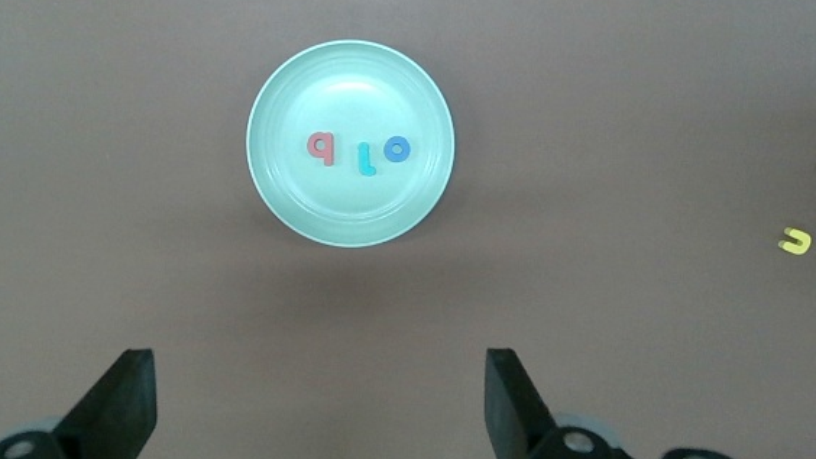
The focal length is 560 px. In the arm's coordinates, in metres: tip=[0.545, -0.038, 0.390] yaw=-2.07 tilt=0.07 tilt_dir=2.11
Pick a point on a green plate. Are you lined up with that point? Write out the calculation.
Green plate: at (350, 142)
Going straight down, the gripper lands at: (361, 153)
Gap right in the picture ≈ -0.011 m
Gap up in the picture ≈ 0.011 m
Picture right, in the arm's axes = (cos(yaw), sin(yaw)) = (cos(-2.07), sin(-2.07)) = (-0.479, -0.878)
Picture up, in the arm's axes = (-sin(yaw), cos(yaw)) = (0.878, -0.479)
Move = gap right · picture right + gap up · picture up = -0.011 · (-0.479, -0.878) + 0.011 · (0.878, -0.479) = (0.015, 0.004) m
Target = tip + move = (0.545, -0.038) + (0.015, 0.004) = (0.560, -0.034) m
Distance to move = √(0.015² + 0.004²) = 0.016 m
Lined up (within 0.02 m)? 0.016 < 0.02, so yes
